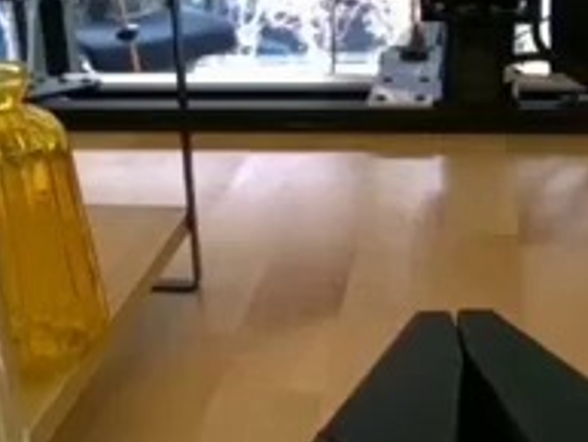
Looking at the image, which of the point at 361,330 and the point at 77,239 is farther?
the point at 361,330

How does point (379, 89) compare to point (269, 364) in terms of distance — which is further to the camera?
point (379, 89)

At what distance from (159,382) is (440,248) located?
184 mm

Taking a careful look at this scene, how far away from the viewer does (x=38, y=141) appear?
1.143ft

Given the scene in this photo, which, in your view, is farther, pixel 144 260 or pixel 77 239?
pixel 144 260

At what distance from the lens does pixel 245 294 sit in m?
0.508

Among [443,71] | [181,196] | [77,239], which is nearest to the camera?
[77,239]

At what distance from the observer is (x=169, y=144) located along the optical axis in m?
0.722

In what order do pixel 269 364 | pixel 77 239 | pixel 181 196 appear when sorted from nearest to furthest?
pixel 77 239 < pixel 269 364 < pixel 181 196

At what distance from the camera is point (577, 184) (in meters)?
0.619

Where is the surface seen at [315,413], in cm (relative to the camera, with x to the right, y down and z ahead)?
(0.9, 7.8, 40.8)

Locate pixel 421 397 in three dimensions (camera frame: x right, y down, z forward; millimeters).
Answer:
(11, 15, 82)

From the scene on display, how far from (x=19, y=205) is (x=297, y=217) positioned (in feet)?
0.866

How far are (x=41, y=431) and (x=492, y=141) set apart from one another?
0.444 metres

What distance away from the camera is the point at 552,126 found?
2.325ft

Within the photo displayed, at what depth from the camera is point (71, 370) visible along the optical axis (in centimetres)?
36.6

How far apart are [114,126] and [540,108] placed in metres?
0.320

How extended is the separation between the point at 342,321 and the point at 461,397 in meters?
0.395

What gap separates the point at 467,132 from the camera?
28.21 inches

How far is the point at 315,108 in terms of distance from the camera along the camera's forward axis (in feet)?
2.403

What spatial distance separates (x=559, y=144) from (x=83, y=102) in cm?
36.2

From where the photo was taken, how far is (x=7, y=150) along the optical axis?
1.109 ft

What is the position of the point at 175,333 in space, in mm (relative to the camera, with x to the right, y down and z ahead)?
(-55, 53, 476)
